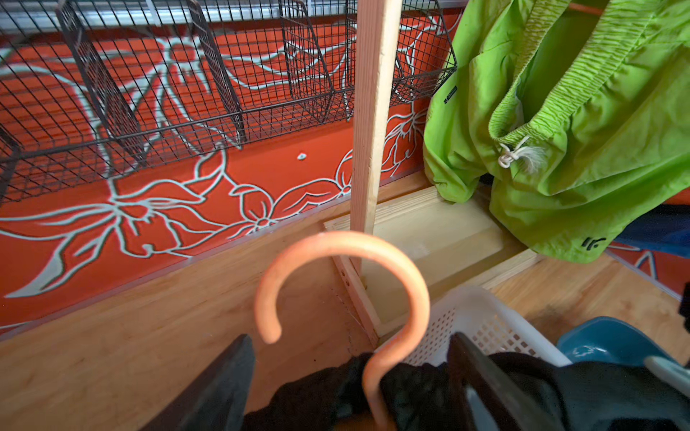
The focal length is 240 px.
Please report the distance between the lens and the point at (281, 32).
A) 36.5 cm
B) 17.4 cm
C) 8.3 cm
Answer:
A) 36.5 cm
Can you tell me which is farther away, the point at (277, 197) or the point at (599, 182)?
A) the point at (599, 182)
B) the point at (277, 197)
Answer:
B) the point at (277, 197)
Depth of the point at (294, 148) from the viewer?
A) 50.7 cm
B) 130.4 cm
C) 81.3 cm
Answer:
A) 50.7 cm
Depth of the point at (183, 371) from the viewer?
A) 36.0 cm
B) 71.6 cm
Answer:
A) 36.0 cm
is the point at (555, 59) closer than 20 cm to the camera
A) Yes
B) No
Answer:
B) No
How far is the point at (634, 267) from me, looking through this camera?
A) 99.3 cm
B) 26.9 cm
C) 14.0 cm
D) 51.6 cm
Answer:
D) 51.6 cm
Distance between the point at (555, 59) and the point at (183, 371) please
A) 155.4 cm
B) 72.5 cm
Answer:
B) 72.5 cm
